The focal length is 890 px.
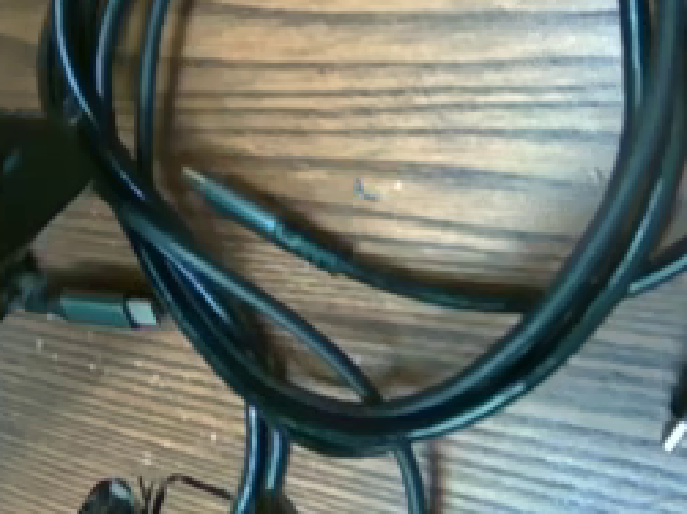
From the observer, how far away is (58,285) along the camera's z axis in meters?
0.23

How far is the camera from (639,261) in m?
0.16

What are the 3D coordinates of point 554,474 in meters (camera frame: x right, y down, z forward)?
(0.041, 0.043, 0.188)

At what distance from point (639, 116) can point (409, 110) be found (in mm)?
47

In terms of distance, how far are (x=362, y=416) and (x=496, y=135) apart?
6.1cm

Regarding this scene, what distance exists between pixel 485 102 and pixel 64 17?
9.4 cm

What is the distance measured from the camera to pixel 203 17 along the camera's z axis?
0.657ft

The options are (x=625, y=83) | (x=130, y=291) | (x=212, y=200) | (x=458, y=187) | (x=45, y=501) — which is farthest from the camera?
(x=45, y=501)

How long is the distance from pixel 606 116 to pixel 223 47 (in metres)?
0.08

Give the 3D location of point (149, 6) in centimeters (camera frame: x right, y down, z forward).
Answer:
(-4.5, -5.8, 19.9)

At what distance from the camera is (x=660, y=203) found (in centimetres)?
15.8

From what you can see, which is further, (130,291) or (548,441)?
(130,291)

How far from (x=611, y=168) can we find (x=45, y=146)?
105 mm

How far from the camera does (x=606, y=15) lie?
0.16 meters

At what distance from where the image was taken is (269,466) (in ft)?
0.70

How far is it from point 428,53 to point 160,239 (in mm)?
70

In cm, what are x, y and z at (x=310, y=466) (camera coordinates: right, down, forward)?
(-0.9, 4.9, 21.4)

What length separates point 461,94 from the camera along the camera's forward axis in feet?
0.59

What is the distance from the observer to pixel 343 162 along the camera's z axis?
19.3cm

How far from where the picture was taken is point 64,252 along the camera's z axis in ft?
0.77

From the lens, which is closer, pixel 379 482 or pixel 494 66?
pixel 494 66

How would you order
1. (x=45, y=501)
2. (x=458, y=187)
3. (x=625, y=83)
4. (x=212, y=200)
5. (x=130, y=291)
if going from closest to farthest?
1. (x=625, y=83)
2. (x=458, y=187)
3. (x=212, y=200)
4. (x=130, y=291)
5. (x=45, y=501)

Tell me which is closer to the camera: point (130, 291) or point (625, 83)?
point (625, 83)
